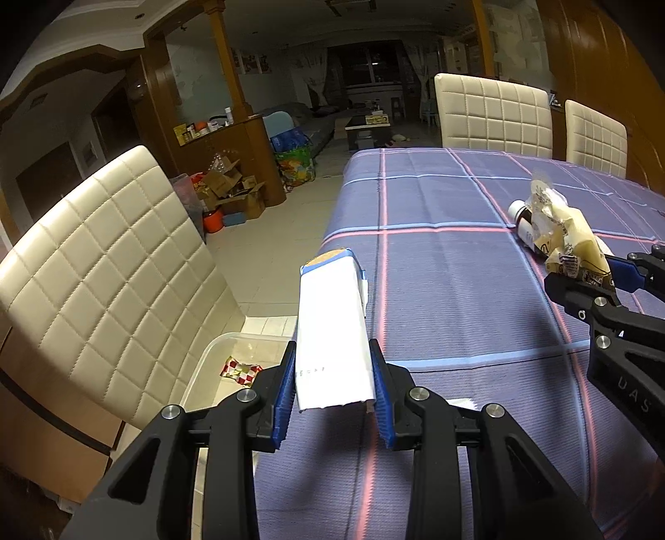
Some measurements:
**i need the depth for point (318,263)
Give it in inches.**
That's 5.6 in.

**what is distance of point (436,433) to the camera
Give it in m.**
It's about 0.058 m away.

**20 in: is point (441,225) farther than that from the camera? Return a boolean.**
False

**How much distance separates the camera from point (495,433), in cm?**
5.2 cm from the camera.

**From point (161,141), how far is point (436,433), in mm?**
That's roughly 2785 mm.

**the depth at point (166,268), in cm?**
39.7 cm or so.

